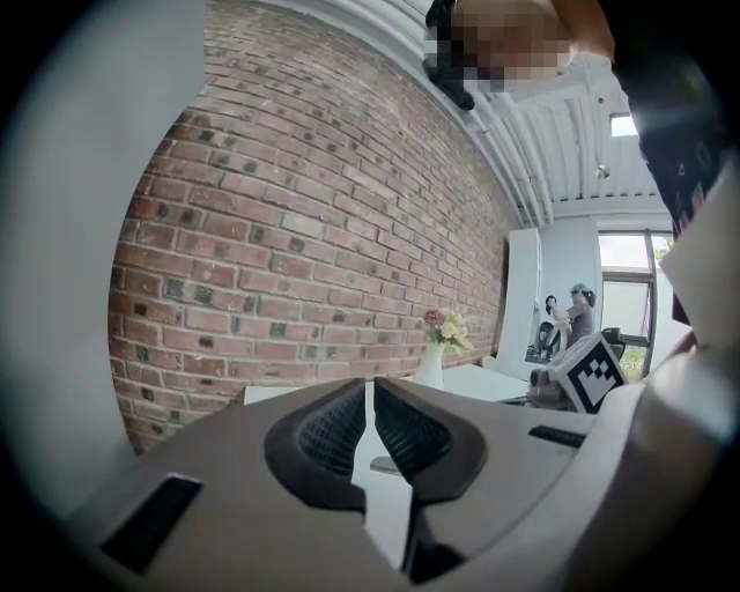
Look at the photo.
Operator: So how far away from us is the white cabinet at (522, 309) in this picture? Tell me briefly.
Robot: 124.0cm or so.
